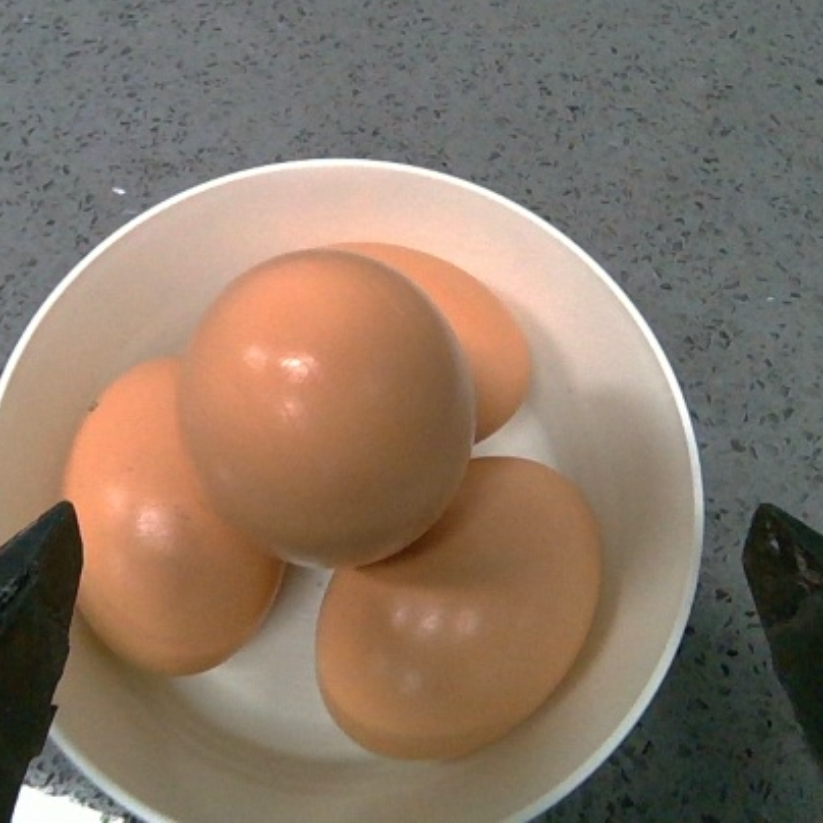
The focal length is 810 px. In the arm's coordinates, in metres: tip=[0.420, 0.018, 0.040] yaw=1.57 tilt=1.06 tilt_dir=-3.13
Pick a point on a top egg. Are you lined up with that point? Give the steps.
Top egg: pixel (328, 402)
Where the gripper would land if it went straight down: (392, 556)
Offset right in the image ≈ -0.008 m
Offset up in the image ≈ 0.013 m
Image right, in the arm's axes = (cos(yaw), sin(yaw)) = (cos(1.57), sin(1.57)) = (0.001, 1.000)
Image up, in the arm's axes = (-sin(yaw), cos(yaw)) = (-1.000, 0.001)
Move = offset right · image right + offset up · image up = -0.008 · (0.001, 1.000) + 0.013 · (-1.000, 0.001) = (-0.013, -0.008) m
New position = tip + move = (0.420, 0.018) + (-0.013, -0.008) = (0.407, 0.010) m
Distance to move = √((-0.013)² + (-0.008)²) = 0.015 m
Lined up (within 0.02 m)? 0.015 < 0.02, so yes
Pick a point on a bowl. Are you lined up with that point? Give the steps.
Bowl: pixel (638, 398)
Where the gripper would land if it went straight down: (392, 556)
Offset right in the image ≈ 0.044 m
Offset up in the image ≈ 0.032 m
Image right, in the arm's axes = (cos(yaw), sin(yaw)) = (cos(1.57), sin(1.57)) = (0.001, 1.000)
Image up, in the arm's axes = (-sin(yaw), cos(yaw)) = (-1.000, 0.001)
Move = offset right · image right + offset up · image up = 0.044 · (0.001, 1.000) + 0.032 · (-1.000, 0.001) = (-0.032, 0.044) m
New position = tip + move = (0.420, 0.018) + (-0.032, 0.044) = (0.388, 0.062) m
Distance to move = √((-0.032)² + 0.044²) = 0.054 m
Lined up (within 0.02 m)? 0.054 ≥ 0.02, so no
